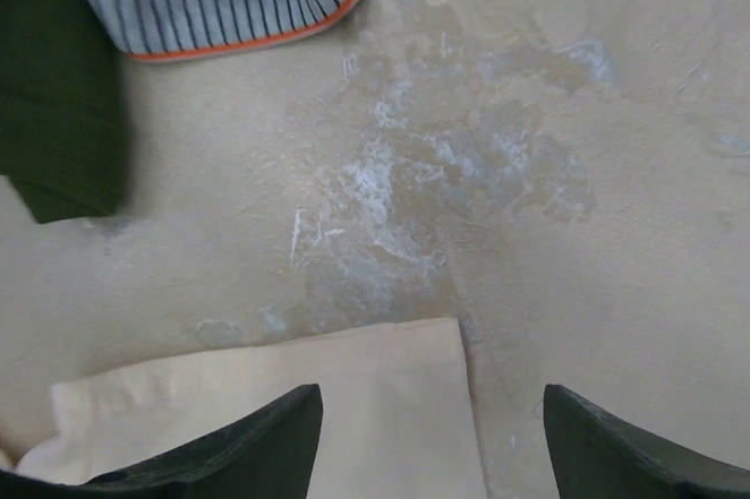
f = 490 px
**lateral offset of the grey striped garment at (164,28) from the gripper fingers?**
Left by 103 millimetres.

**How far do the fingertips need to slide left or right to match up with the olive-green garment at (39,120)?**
Left by 132 millimetres.

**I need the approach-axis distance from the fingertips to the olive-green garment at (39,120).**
Approx. 74 millimetres.

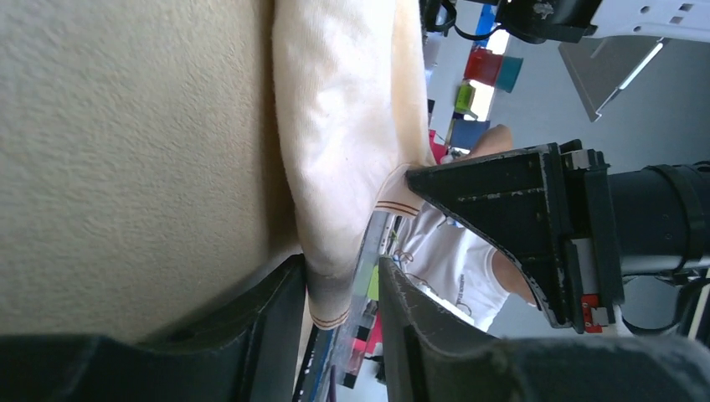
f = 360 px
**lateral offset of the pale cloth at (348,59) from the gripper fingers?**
Right by 4 millimetres.

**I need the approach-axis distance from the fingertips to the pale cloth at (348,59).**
Approx. 27 millimetres.

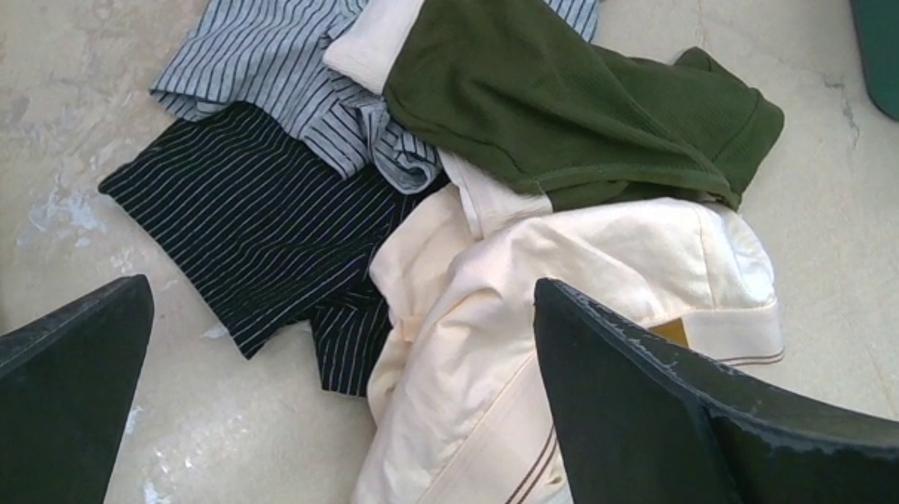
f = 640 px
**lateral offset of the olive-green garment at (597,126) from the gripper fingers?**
Right by 114 millimetres.

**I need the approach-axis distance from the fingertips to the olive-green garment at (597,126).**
Approx. 142 millimetres.

